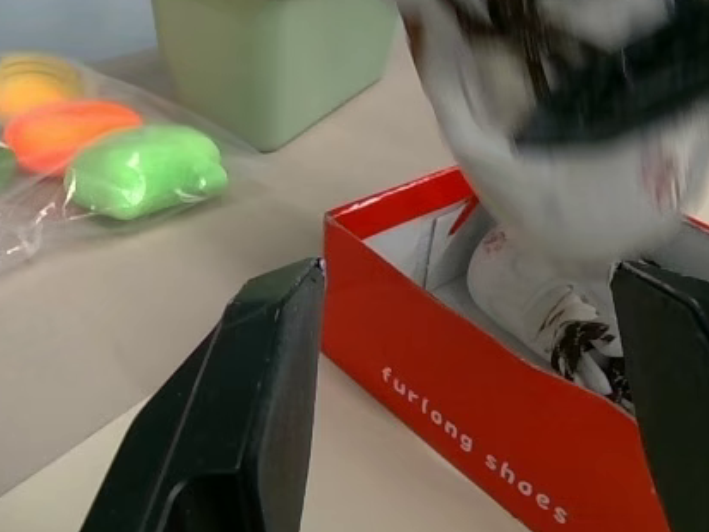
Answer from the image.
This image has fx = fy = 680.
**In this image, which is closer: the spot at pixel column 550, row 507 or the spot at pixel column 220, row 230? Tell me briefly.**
The spot at pixel column 550, row 507 is nearer the lens.

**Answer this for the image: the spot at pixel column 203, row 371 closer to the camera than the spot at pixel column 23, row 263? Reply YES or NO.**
YES

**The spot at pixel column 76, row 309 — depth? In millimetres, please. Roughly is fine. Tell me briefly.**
The spot at pixel column 76, row 309 sits about 361 millimetres away.

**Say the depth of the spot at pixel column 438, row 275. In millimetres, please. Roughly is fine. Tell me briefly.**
Approximately 379 millimetres.

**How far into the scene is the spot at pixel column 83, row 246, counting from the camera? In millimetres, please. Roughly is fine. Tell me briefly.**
Close to 406 millimetres.

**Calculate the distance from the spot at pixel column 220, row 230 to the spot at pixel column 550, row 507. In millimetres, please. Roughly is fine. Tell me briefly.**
I get 264 millimetres.

